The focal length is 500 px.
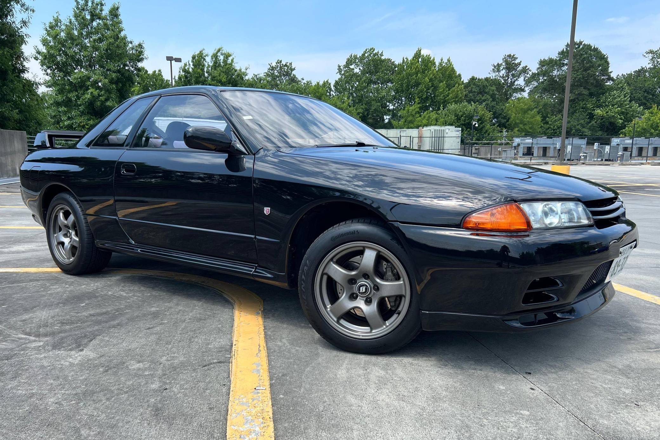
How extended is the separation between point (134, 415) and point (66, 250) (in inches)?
106

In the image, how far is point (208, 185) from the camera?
3123 mm

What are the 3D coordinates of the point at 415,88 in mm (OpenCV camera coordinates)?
(13498, -20887, 79812)

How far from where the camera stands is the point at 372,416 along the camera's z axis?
2.03m

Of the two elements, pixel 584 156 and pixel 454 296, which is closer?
pixel 454 296

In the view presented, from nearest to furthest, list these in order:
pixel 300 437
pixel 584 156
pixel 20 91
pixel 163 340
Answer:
pixel 300 437
pixel 163 340
pixel 20 91
pixel 584 156

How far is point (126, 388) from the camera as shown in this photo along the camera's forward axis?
2.26 m

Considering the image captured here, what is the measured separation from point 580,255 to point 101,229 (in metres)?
3.35

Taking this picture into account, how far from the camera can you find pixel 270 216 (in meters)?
2.87

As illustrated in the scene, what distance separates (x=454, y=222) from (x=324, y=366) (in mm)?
955

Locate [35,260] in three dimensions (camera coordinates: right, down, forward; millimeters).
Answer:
(-2819, 387, 4820)

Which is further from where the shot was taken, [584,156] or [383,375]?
[584,156]

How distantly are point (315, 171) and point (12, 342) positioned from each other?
190 cm

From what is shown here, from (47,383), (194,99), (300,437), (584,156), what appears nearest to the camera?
(300,437)

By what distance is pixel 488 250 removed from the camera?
2268 mm

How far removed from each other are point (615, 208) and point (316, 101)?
2282 millimetres

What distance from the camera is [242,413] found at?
2041mm

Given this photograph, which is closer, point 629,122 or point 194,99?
point 194,99

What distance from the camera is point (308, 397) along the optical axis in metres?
2.19

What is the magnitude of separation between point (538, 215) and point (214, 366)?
5.63 feet

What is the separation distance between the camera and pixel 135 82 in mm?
33844

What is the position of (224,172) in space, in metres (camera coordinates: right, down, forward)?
(-0.64, -0.29, 3.06)

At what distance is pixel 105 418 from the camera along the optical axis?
2.00 m
